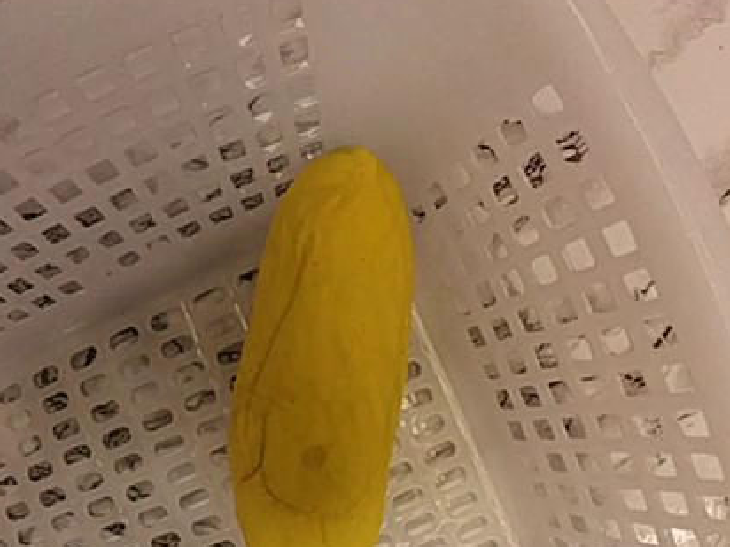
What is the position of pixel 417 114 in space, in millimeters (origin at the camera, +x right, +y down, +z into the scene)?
(13, -41, 149)

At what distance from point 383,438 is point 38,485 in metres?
0.125

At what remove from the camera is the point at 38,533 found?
0.568 feet

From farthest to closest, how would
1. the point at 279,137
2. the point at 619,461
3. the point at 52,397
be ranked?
the point at 52,397
the point at 279,137
the point at 619,461

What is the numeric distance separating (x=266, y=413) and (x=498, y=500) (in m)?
0.093

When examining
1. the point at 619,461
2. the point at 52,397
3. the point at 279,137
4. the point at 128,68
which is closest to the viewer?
the point at 128,68

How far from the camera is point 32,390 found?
18.0 centimetres

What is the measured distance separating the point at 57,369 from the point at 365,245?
118 millimetres

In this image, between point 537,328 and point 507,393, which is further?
point 507,393

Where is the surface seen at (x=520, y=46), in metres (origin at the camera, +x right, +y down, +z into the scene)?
(0.031, -0.046, 0.113)

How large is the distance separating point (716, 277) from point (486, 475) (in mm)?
115

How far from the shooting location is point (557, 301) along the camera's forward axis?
0.447 ft

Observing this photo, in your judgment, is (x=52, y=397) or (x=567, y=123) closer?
(x=567, y=123)

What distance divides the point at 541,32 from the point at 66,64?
0.297 feet

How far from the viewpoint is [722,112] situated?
0.729 ft

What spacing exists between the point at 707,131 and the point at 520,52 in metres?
0.155

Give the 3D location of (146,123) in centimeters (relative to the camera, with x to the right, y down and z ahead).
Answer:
(-4.9, -3.4, 12.5)

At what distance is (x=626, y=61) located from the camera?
102mm

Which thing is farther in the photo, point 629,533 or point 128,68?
point 629,533

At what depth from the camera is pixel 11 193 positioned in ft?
0.400

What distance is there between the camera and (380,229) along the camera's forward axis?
0.487ft

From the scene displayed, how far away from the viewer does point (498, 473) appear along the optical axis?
0.186 m

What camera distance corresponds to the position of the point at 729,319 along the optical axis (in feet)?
0.318
